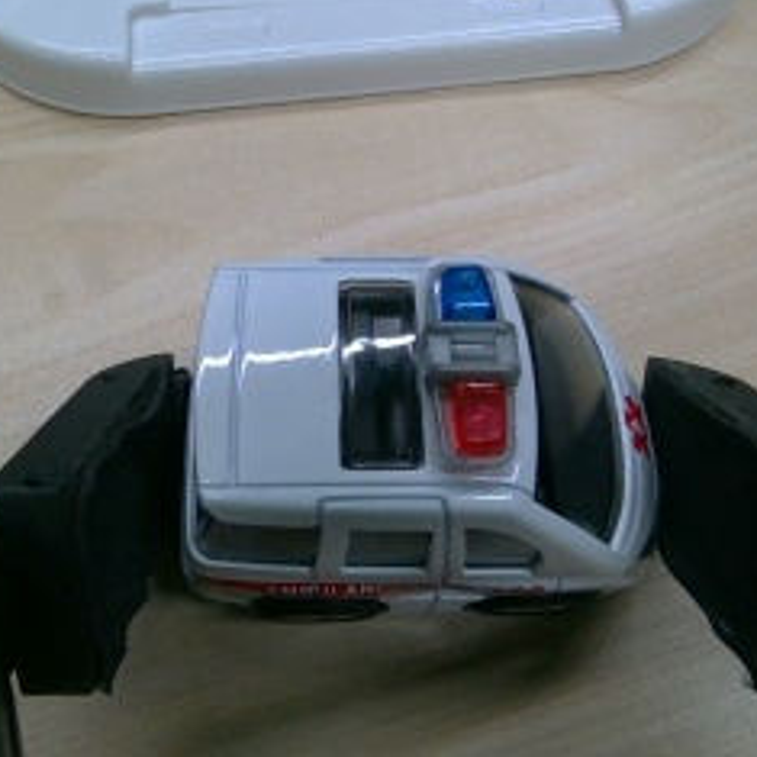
To bring the white lid to the small white toy ambulance, is the motion to the right or to the left in the image?
=> right
Can you tell me if the small white toy ambulance is too wide for a gripper that opens to 2.7cm? Write 1 for yes and 0 for no.
=> 1
Toward the white lid in the image: is the small white toy ambulance moved up or down?
=> up
From where the camera sits, is the small white toy ambulance closer or farther than the white lid?
=> closer
